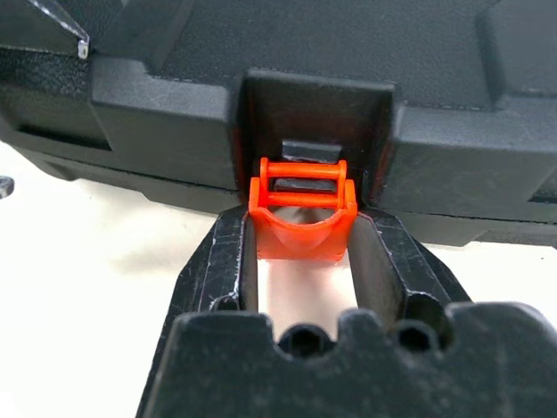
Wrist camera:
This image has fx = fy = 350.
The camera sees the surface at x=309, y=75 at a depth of 79 millimetres.
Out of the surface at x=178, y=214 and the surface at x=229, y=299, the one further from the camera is the surface at x=178, y=214.
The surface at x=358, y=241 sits 94 millimetres from the camera.
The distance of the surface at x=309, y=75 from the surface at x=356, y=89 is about 11 millimetres.
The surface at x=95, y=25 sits 84 millimetres from the camera.
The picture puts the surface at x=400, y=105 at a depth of 76 millimetres.
